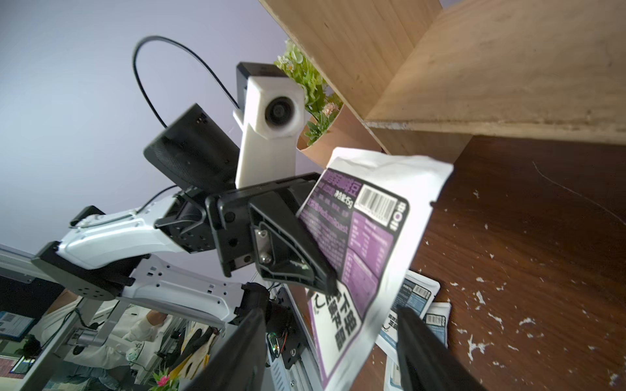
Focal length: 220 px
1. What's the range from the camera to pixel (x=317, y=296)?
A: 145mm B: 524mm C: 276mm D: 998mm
A
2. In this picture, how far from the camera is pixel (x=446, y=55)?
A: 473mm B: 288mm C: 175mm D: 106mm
B
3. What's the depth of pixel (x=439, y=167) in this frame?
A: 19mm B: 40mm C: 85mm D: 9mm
C
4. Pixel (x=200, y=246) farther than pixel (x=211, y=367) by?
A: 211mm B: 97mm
A
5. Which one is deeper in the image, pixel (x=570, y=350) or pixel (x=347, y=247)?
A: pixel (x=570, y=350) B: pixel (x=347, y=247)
A
